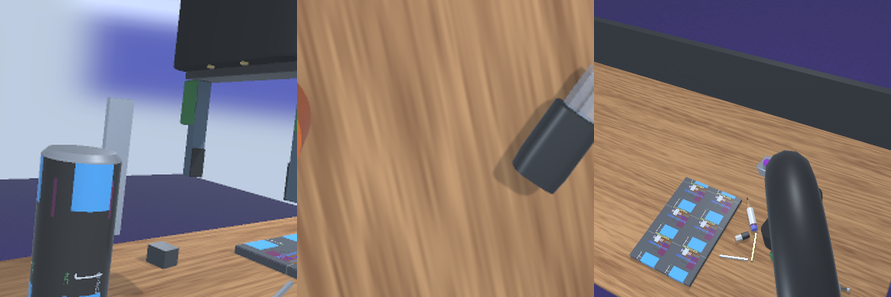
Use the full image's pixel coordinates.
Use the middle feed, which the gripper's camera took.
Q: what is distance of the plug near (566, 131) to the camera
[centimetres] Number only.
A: 24.4
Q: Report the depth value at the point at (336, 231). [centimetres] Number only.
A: 26.7
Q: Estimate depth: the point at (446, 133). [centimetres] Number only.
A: 25.8
